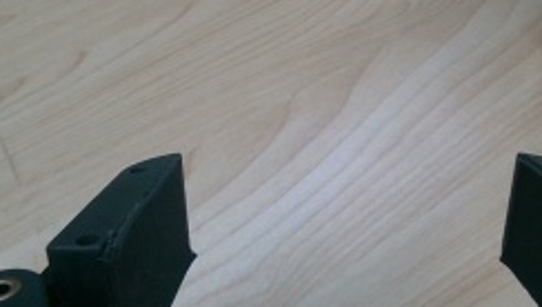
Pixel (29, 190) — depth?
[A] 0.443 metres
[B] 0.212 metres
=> [B]
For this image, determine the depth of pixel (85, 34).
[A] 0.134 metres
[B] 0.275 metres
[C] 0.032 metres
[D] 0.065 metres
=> [B]
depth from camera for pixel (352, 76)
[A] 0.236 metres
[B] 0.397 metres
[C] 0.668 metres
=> [A]
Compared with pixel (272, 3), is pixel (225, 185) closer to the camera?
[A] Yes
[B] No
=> [A]
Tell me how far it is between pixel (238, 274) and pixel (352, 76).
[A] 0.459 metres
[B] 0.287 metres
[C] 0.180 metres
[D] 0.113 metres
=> [D]
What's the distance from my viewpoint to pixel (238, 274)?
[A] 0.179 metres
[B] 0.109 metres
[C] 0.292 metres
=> [A]
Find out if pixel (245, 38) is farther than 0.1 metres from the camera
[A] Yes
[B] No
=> [A]
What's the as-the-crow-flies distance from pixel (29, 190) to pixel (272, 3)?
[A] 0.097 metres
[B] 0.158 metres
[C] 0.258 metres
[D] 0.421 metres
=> [B]
